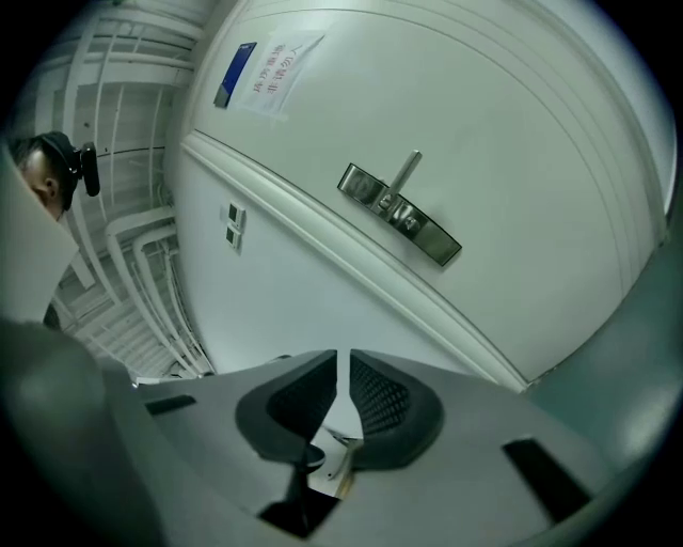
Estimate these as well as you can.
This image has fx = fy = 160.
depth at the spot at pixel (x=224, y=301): 865 mm
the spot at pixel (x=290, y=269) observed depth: 542 mm
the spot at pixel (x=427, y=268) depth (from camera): 388 mm
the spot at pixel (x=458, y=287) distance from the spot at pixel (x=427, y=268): 104 mm
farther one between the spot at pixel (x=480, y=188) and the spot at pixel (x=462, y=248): the spot at pixel (x=462, y=248)
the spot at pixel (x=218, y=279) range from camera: 790 mm
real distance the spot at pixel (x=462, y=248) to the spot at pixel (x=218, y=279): 1107 mm
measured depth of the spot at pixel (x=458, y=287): 378 mm
